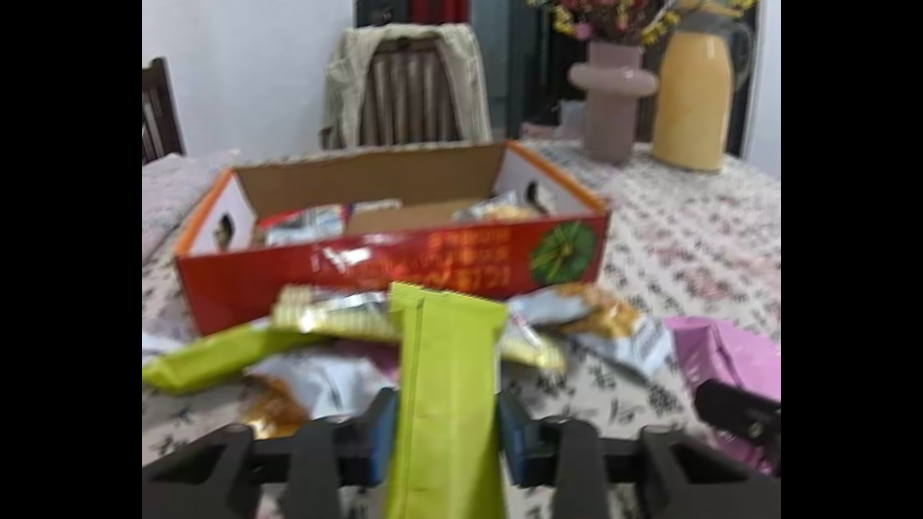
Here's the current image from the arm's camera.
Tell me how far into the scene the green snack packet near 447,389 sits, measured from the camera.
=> Approx. 0.141 m
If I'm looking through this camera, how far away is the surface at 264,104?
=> Approx. 1.744 m
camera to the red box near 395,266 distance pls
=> Approx. 0.311 m
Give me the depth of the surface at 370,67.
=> Approx. 1.380 m
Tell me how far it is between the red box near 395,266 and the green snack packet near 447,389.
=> Approx. 0.179 m
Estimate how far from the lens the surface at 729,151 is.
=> Approx. 2.548 m
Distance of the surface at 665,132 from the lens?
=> Approx. 0.736 m
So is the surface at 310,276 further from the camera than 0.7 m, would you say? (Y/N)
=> N
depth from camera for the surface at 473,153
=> Approx. 0.520 m
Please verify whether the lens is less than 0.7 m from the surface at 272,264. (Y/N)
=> Y
